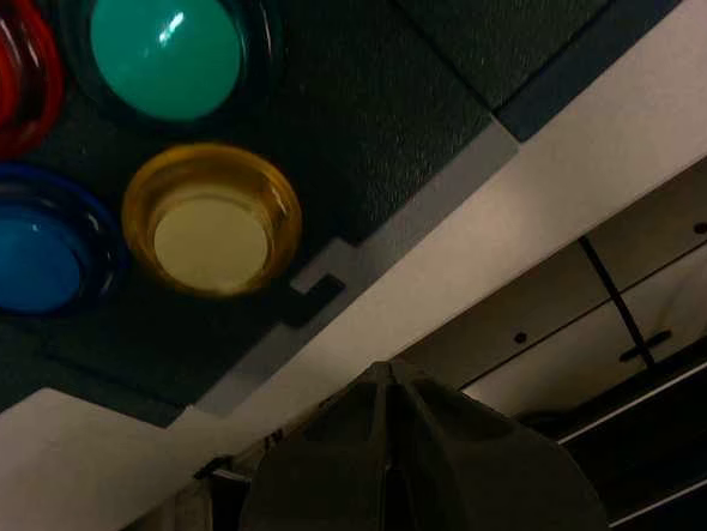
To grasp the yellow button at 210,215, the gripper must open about 3 centimeters.
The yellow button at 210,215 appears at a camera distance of 9 centimeters.
